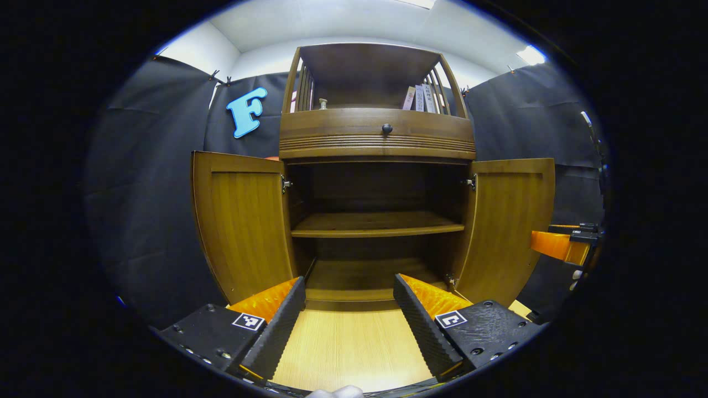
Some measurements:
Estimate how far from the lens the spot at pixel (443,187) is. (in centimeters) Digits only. 59.8
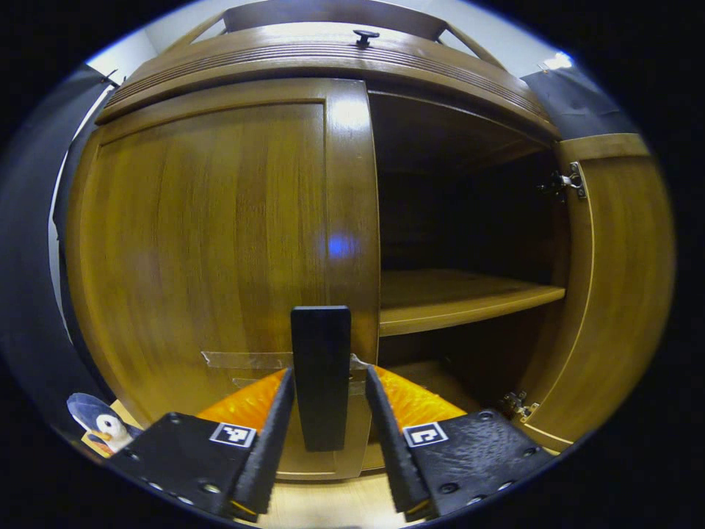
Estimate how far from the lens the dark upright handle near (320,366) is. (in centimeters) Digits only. 12.1
